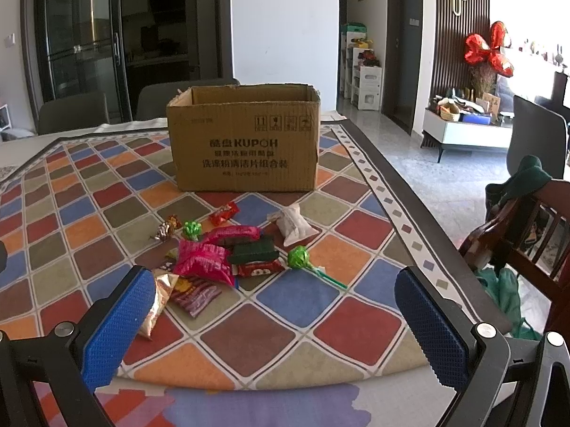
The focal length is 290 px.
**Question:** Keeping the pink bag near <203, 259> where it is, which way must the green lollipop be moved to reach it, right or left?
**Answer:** Left

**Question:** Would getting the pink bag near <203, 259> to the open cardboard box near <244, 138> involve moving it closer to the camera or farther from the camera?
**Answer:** Farther

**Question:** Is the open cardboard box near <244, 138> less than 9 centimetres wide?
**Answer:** Nope

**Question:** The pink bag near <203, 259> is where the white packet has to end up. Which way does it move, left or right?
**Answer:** Left

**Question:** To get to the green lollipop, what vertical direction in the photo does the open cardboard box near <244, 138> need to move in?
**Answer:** Down

